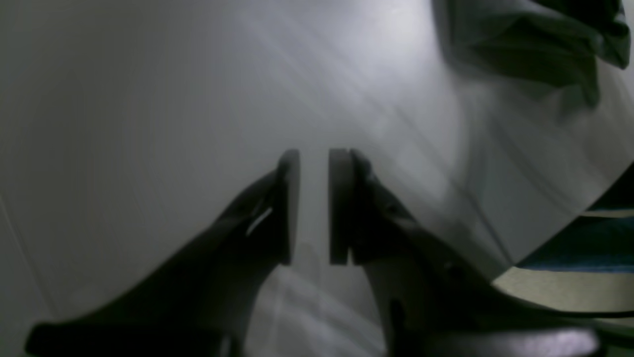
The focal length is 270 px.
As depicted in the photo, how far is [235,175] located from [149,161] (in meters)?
0.042

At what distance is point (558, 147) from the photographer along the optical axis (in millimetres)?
205

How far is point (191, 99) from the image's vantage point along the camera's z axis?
143 millimetres

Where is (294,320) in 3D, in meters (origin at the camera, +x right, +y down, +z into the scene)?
(-0.015, 0.076, 0.146)

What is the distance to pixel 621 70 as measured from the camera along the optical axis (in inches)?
9.19

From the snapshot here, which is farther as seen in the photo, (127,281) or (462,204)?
(462,204)

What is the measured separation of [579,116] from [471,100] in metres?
0.106

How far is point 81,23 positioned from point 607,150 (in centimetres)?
37.1

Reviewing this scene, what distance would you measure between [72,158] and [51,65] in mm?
48

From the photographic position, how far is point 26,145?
0.123 metres

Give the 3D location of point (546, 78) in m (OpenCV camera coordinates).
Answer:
(0.176, -0.081, 0.209)

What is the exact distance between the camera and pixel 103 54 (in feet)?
0.441

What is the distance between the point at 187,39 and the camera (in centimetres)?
14.5

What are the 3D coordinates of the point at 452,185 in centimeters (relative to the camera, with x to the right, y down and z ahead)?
(8.6, 0.3, 17.8)

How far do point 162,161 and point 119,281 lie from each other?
6.0 cm

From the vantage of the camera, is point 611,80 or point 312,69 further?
point 611,80

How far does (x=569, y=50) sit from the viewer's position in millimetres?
210

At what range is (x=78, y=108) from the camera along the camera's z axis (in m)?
0.130

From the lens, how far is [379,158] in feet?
0.546

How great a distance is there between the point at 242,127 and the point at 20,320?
5.26 inches

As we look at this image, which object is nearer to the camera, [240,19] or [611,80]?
[240,19]
